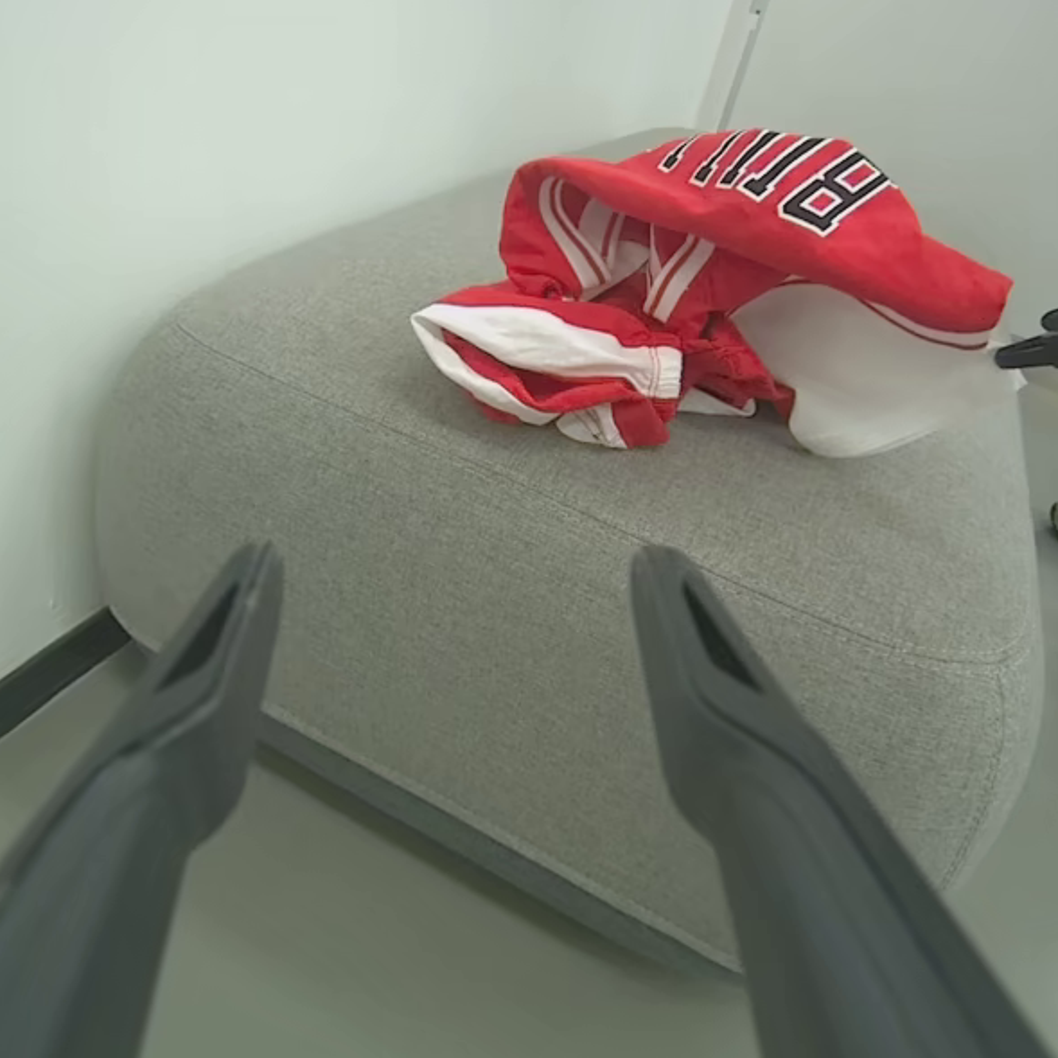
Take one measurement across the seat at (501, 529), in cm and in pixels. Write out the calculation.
True span: about 55.5 cm
Edge pixels: (124, 359), (1026, 767)
Span in the image = sqrt((1026 - 124)^2 + (767 - 359)^2) = 990 px
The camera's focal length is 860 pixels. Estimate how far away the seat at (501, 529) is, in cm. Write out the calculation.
Distance from the camera = focal length * true span / span in the image = 860 * 55.5 / 990 = 48.2 cm
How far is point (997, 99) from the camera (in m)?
1.625
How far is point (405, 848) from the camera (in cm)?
64.4
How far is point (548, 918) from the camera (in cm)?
63.0
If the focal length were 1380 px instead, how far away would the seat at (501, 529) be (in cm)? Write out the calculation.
Distance from the camera = focal length * true span / span in the image = 1380 * 55.5 / 990 = 77.4 cm
